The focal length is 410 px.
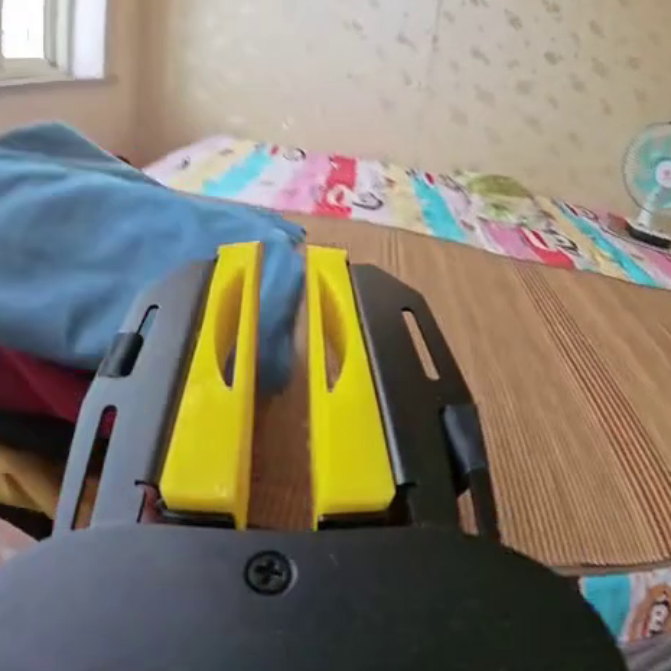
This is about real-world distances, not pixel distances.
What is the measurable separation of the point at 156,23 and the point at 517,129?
5.889ft

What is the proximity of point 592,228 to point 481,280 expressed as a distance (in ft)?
3.177

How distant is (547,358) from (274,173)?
1139 mm

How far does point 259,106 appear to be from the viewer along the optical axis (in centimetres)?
163.5

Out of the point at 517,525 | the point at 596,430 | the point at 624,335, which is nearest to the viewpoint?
the point at 517,525

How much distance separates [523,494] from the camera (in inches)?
18.32

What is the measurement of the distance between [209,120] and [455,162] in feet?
3.883

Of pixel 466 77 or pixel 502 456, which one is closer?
pixel 502 456

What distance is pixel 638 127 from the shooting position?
60.31 inches

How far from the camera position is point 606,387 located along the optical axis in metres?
0.671

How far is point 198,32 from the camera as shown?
1.444m

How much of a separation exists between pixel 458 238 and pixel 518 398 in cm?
66.4

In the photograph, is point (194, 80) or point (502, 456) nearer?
point (502, 456)

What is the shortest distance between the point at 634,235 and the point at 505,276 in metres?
1.067

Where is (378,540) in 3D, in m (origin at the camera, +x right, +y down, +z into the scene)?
(0.007, 0.031, 0.058)

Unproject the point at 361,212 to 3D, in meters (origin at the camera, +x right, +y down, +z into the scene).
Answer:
(0.083, -0.368, 1.195)

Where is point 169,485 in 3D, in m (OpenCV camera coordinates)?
(-0.028, 0.027, 0.065)

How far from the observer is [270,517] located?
1.302 ft

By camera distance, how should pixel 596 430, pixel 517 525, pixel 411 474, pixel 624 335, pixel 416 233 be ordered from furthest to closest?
pixel 416 233, pixel 624 335, pixel 596 430, pixel 517 525, pixel 411 474

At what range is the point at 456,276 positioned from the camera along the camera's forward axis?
37.75 inches

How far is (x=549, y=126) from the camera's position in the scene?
5.209ft

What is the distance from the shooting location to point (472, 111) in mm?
1584

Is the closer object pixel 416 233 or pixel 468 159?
pixel 416 233
